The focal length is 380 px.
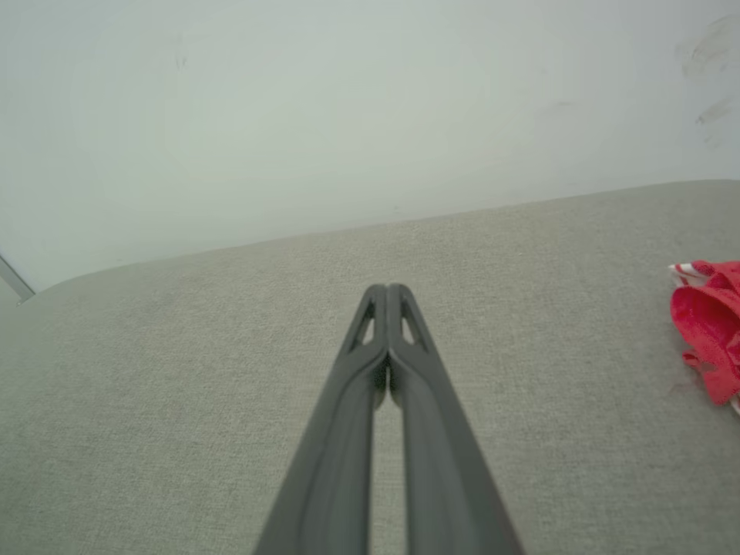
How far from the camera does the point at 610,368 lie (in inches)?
9.29

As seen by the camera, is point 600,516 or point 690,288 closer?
point 600,516

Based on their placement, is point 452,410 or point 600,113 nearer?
point 452,410

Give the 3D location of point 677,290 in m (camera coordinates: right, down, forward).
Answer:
(0.197, 0.009, 0.230)

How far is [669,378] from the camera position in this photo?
0.726 feet

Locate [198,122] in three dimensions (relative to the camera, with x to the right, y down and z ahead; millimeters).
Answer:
(-285, -259, 630)

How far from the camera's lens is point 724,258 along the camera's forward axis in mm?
287

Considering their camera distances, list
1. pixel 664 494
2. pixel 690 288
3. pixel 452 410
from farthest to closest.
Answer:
pixel 690 288
pixel 664 494
pixel 452 410

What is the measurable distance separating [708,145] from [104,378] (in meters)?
0.815

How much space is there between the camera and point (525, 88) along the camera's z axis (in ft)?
1.703

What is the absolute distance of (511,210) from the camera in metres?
0.447

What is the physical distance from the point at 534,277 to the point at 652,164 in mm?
397

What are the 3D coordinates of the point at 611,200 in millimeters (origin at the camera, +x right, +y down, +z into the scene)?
(271, -87, 408)

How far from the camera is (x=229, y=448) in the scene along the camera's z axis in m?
0.264

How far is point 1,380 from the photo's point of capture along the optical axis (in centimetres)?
41.6

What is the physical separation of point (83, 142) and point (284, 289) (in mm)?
579

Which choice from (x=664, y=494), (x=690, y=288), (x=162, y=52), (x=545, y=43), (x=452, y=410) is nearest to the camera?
(x=452, y=410)

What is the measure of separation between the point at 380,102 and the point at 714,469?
0.552m

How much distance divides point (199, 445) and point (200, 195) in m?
0.553

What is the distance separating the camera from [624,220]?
36.4 centimetres

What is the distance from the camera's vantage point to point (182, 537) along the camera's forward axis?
0.227 meters

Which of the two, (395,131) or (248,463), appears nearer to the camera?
(248,463)

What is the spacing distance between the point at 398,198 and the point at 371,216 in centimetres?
6.1
